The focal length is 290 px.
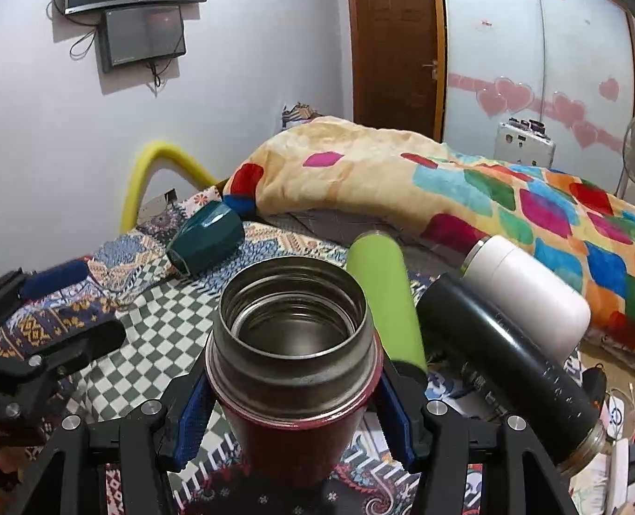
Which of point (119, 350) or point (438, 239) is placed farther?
point (438, 239)

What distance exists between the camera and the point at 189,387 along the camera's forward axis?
0.259 feet

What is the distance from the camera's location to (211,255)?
1.081ft

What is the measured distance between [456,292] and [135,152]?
1.332 m

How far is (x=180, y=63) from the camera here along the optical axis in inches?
41.47

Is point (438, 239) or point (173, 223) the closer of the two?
point (438, 239)

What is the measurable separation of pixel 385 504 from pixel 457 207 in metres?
0.494

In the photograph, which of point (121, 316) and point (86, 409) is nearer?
point (86, 409)

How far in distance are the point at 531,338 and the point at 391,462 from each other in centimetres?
15.1

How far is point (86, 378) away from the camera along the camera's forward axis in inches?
7.59

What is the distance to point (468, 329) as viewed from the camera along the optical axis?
0.194 m

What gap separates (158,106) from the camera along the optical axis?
3.458 feet

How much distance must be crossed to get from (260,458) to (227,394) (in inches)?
1.84

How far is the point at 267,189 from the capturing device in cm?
70.3

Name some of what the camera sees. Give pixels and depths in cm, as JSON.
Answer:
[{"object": "red flask", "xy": [290, 419], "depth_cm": 7.7}, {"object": "white bottle", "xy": [528, 288], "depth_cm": 20.0}, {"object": "black bottle", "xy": [514, 359], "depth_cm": 16.1}]

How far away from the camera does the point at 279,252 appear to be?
378 millimetres

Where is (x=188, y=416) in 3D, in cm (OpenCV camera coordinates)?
(-3.7, 4.5, 6.7)

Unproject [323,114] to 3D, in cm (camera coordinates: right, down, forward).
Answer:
(7.3, -127.7, 234.6)
